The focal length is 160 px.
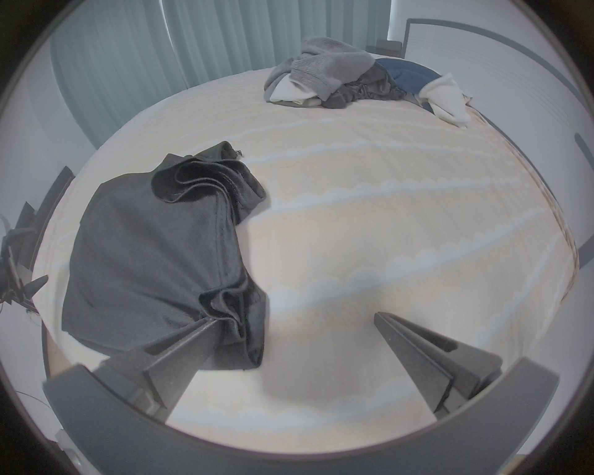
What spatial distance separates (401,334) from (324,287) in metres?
0.053

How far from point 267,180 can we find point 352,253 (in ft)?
0.340

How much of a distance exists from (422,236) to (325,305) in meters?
0.098

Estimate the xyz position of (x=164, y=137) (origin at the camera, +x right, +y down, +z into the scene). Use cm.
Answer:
(-29.2, -22.3, 25.4)

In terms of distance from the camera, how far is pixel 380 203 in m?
0.129

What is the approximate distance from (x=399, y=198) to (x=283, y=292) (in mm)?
130

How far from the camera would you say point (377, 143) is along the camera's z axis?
0.175 metres

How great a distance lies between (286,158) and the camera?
0.166m

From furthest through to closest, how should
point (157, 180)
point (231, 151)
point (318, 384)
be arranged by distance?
point (231, 151) > point (157, 180) > point (318, 384)

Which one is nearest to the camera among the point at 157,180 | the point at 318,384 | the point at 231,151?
the point at 318,384

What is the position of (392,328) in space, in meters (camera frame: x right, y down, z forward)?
(0.049, 0.046, 0.068)

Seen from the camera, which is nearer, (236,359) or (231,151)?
(236,359)

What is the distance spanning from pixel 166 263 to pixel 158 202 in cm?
5.7

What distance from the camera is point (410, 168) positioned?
15.2 centimetres

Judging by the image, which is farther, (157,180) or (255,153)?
(255,153)

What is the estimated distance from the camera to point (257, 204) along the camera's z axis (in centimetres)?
13.4

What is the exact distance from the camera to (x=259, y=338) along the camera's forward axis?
0.280ft

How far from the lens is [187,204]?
0.117 meters

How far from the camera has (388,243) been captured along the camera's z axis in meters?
0.112

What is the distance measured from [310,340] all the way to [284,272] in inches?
1.81

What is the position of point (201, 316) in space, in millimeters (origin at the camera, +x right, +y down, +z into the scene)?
(-57, 48, 83)

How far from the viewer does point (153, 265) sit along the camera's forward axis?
9.8 centimetres

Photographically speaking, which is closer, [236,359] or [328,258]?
[236,359]
